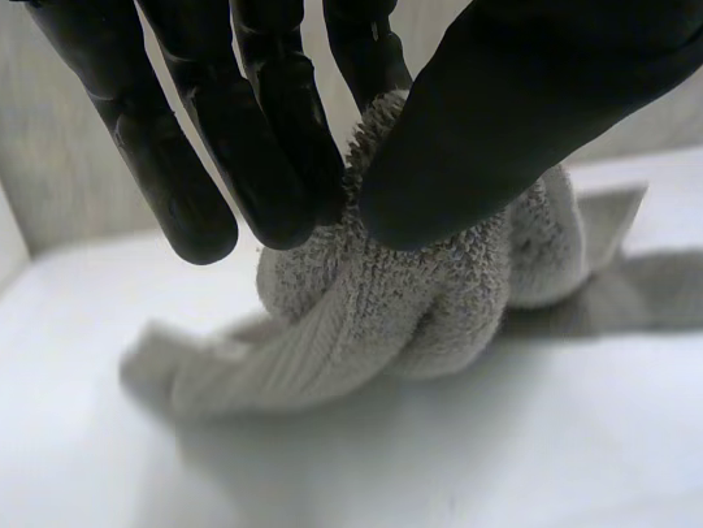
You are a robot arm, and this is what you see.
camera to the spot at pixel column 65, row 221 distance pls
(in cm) The range from the camera to the spot at pixel column 65, row 221 is 68.2 cm.
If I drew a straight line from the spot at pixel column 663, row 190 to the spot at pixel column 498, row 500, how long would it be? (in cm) The segment joining the spot at pixel column 663, row 190 and the spot at pixel column 498, row 500 has a length of 53.5 cm.
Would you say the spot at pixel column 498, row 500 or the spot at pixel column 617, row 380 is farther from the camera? Between the spot at pixel column 498, row 500 and the spot at pixel column 617, row 380, the one lying at greater depth is the spot at pixel column 617, row 380.
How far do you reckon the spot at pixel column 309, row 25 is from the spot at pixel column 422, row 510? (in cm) The actual distance between the spot at pixel column 309, row 25 and the spot at pixel column 422, row 510 is close to 56.8 cm.
